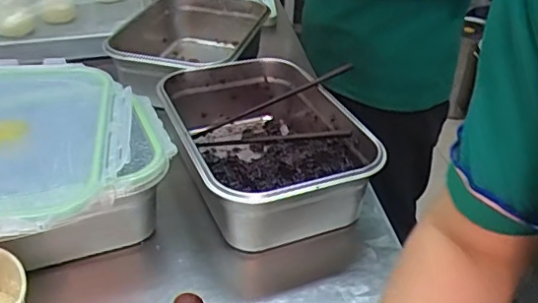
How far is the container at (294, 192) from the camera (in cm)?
66.0
